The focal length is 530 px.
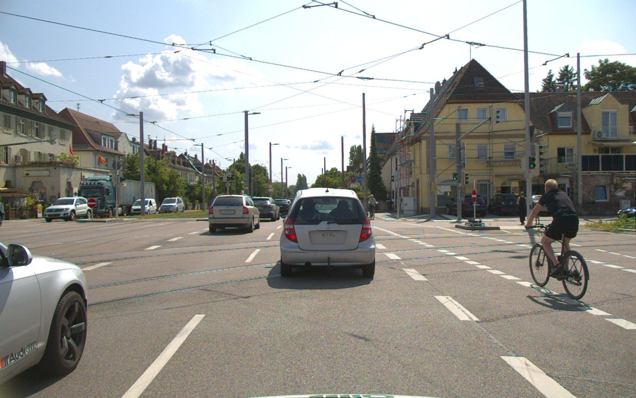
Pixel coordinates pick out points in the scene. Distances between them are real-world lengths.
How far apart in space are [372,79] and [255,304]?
42.3 ft

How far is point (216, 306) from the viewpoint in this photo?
7166mm

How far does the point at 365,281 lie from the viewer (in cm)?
936

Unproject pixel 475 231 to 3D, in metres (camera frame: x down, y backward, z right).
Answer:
(1.41, -22.49, 6.39)

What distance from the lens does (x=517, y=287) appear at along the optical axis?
29.7 ft

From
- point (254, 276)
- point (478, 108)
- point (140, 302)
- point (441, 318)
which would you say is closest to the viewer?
point (441, 318)

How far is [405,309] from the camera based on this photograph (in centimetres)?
718

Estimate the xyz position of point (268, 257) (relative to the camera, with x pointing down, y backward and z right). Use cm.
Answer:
(142, -1285, -133)

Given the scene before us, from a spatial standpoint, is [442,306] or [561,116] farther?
[561,116]

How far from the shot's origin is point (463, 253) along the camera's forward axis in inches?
544

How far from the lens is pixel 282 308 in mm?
7150

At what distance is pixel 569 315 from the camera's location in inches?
274

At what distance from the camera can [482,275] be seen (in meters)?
10.1

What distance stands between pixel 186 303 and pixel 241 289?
1.27 metres

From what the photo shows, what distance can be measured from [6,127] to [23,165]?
4163 millimetres

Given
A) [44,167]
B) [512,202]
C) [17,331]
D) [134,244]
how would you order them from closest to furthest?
[17,331] < [134,244] < [512,202] < [44,167]

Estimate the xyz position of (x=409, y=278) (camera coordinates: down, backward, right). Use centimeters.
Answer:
(144, -983, 158)

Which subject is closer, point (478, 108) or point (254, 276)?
point (254, 276)

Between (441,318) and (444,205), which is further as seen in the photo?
(444,205)

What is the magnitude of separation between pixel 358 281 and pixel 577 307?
3.50m

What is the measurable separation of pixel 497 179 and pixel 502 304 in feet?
128

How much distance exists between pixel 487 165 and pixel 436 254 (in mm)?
33259

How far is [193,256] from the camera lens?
1329cm
